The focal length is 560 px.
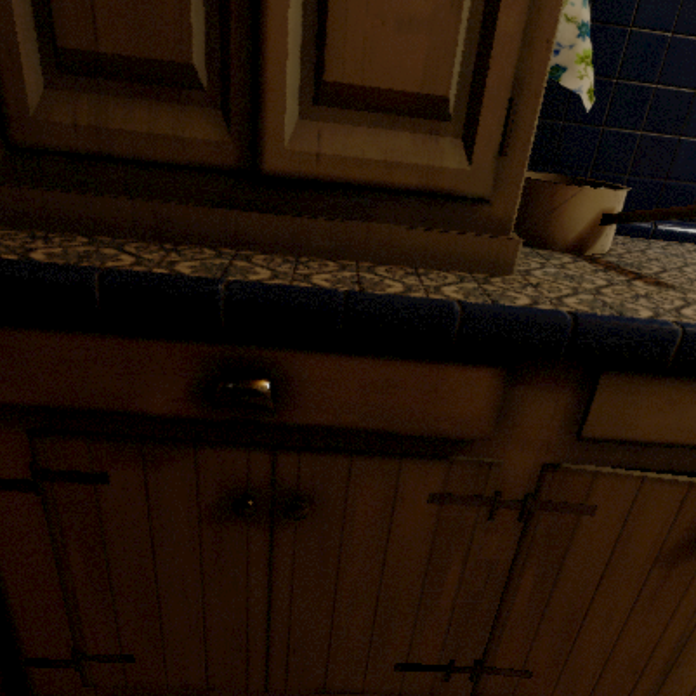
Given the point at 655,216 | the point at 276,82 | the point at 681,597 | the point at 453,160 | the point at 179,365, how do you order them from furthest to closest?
the point at 655,216
the point at 681,597
the point at 453,160
the point at 276,82
the point at 179,365

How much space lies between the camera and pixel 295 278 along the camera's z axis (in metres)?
0.66

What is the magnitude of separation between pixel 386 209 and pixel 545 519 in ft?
1.58

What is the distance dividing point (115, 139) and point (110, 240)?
0.12 metres

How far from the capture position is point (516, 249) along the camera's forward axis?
760 millimetres

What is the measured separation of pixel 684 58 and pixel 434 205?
0.75 meters

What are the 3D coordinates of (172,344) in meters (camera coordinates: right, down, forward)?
(-0.19, 0.00, 0.63)

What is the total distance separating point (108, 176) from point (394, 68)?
1.22 feet

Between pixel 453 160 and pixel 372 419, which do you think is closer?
pixel 372 419

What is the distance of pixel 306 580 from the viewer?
79cm

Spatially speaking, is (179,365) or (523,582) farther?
(523,582)

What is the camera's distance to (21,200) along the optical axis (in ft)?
2.40

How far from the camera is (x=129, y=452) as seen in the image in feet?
2.32

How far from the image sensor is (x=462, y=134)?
0.73 metres

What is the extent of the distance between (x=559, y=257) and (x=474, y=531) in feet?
1.55

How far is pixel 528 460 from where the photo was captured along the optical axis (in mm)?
727

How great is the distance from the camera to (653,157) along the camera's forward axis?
119 cm

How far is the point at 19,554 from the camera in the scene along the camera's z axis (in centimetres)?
77

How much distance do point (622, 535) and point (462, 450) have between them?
0.28m

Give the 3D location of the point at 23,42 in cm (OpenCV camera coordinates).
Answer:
(-36, -33, 68)

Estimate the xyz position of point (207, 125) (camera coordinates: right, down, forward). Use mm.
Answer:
(-167, -260, 715)

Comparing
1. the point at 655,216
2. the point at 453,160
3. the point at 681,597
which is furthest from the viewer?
the point at 655,216

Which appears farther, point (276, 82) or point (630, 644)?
point (630, 644)
